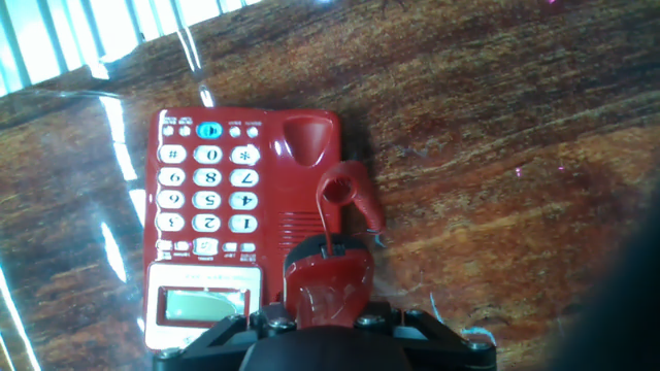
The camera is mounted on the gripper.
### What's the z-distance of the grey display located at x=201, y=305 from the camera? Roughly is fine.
around 38 cm

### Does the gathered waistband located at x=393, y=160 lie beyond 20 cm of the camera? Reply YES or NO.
not visible

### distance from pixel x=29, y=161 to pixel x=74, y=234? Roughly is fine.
around 8 cm

